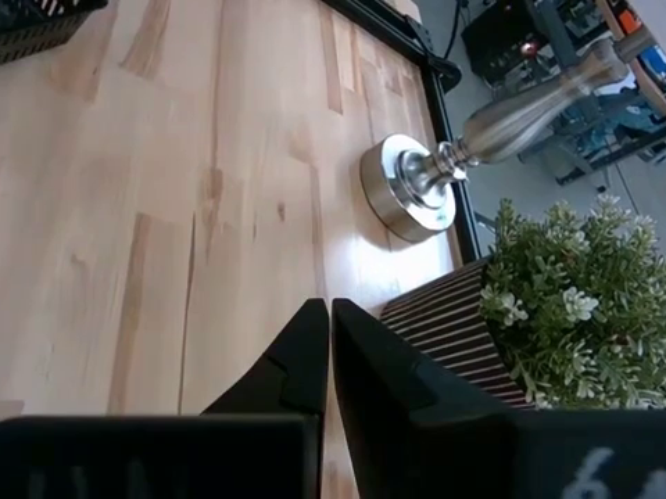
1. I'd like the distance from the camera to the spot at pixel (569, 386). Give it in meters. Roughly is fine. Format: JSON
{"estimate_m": 0.30}
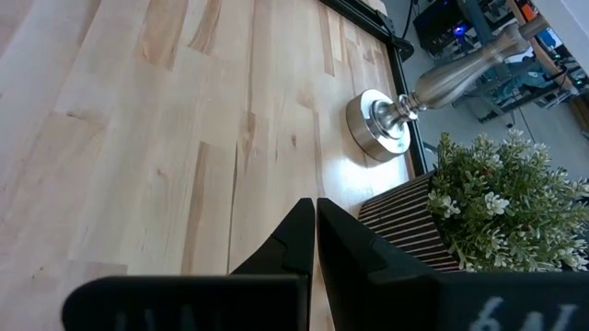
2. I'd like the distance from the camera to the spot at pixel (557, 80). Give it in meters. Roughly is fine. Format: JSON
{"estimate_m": 3.08}
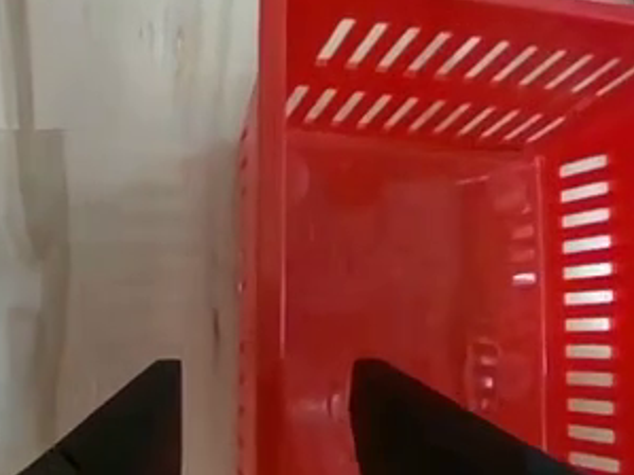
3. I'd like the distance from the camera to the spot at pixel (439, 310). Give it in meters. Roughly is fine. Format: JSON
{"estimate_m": 0.19}
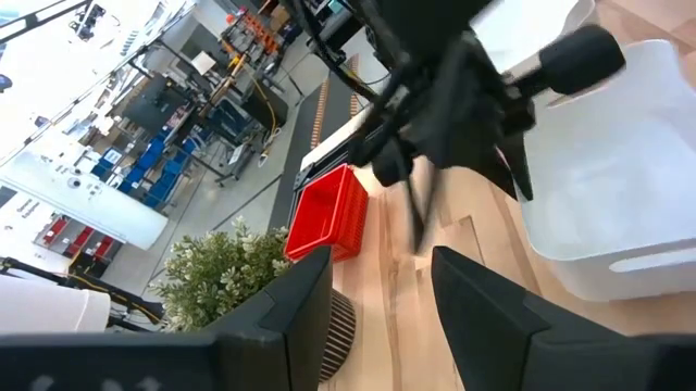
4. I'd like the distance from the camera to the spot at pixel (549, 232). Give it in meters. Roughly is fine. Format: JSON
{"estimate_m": 0.36}
